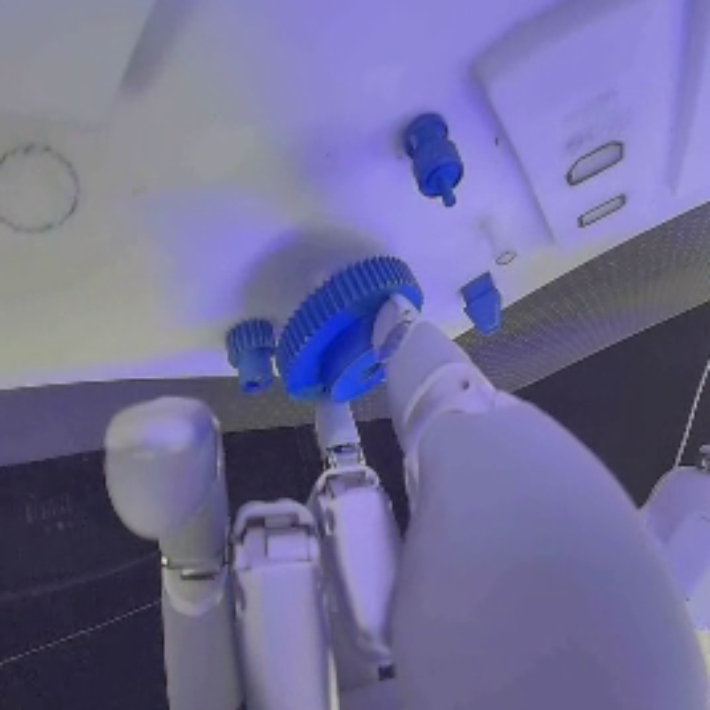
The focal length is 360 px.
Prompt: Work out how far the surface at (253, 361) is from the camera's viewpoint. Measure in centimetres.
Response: 15.6

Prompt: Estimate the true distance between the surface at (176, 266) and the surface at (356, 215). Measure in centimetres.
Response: 6.1

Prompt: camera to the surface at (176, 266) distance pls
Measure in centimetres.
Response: 11.3

